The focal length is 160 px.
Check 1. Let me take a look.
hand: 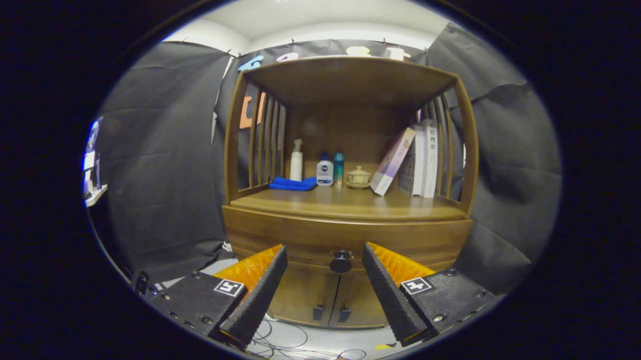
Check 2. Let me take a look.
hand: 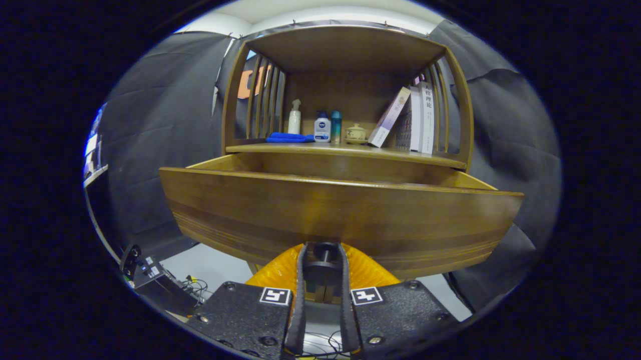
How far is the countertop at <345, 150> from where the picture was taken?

28.0 cm

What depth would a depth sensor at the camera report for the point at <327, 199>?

14.1 cm

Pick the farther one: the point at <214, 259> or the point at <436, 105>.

The point at <214, 259>

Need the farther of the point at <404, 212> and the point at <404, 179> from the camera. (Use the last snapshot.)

The point at <404, 179>

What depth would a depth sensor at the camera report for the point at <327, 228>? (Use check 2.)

14.8 cm

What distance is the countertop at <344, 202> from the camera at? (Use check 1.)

37.3 cm

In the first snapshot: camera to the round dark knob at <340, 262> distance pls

22.0 cm

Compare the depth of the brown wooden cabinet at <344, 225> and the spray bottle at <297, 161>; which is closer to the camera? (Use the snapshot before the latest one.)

The brown wooden cabinet

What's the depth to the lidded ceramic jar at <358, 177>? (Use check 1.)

52.8 cm

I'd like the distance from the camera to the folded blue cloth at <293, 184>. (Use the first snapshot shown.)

50.4 cm

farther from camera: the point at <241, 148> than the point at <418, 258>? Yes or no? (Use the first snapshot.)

Yes

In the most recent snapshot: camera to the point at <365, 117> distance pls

55.9 cm

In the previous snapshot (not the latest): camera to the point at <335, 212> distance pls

30.4 cm

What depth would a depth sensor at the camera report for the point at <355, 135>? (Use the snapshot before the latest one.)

59.2 cm

